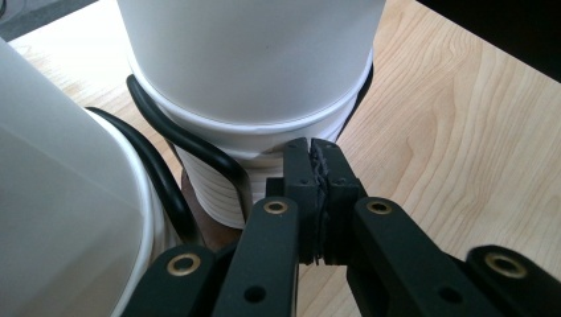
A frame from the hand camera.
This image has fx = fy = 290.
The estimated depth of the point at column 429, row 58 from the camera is 12.7 inches.
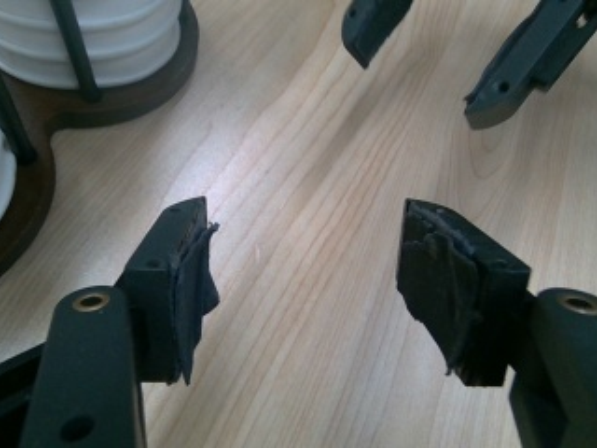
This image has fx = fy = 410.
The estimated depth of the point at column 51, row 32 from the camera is 5.3 inches.
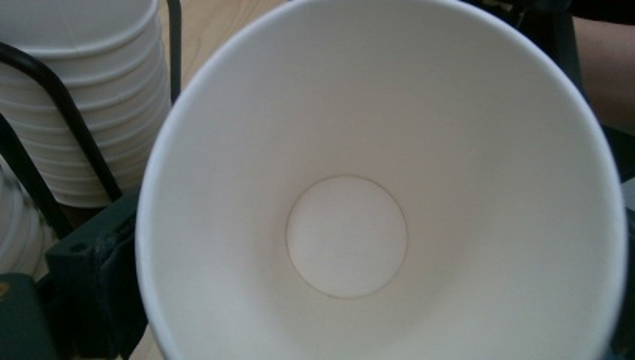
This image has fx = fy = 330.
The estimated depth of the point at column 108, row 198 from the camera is 7.8 inches.
